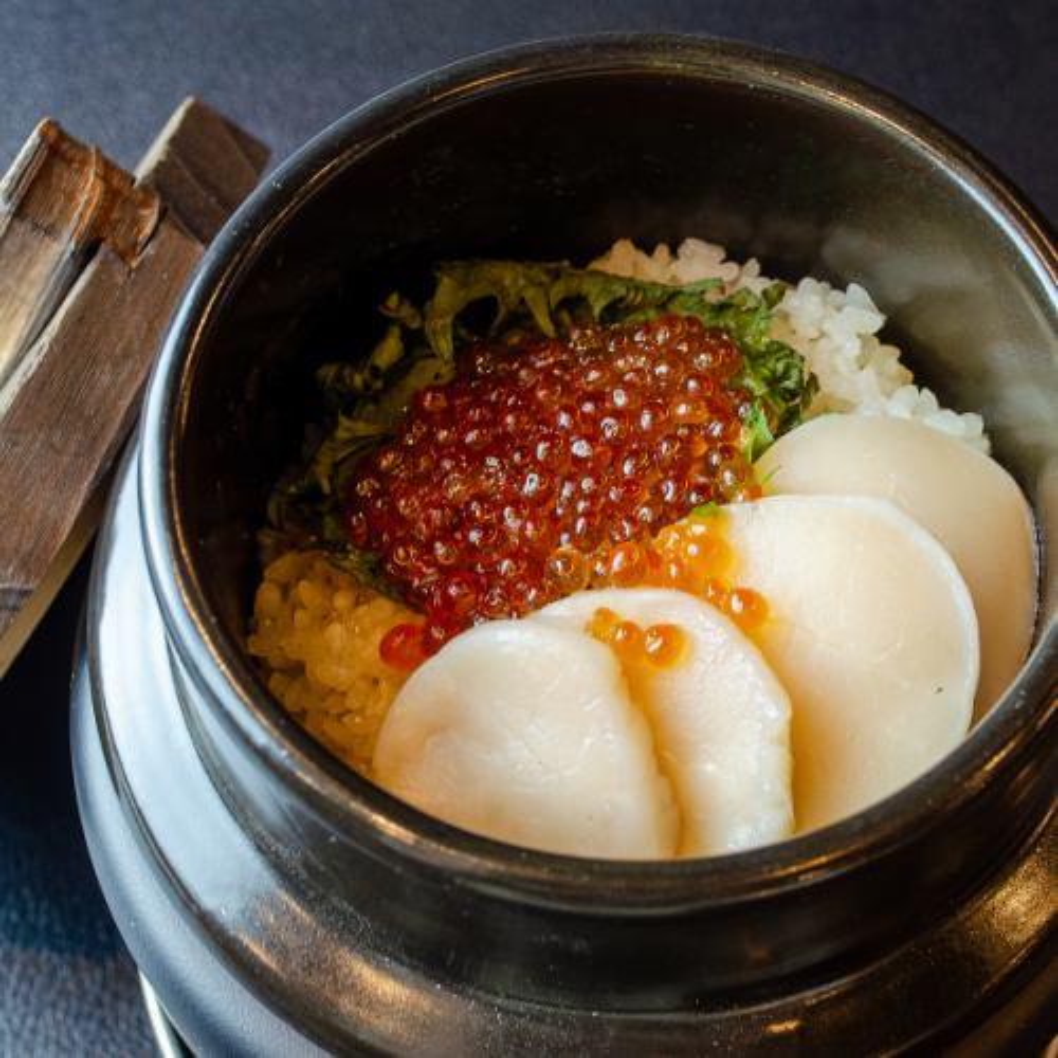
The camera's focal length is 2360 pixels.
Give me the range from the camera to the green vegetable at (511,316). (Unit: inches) 15.5 inches.
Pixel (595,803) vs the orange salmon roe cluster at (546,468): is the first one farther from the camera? No.
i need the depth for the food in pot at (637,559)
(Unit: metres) 0.352 metres.
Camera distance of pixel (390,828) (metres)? 0.291 metres.
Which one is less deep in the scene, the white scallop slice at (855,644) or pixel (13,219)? The white scallop slice at (855,644).
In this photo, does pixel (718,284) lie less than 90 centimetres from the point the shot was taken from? Yes.
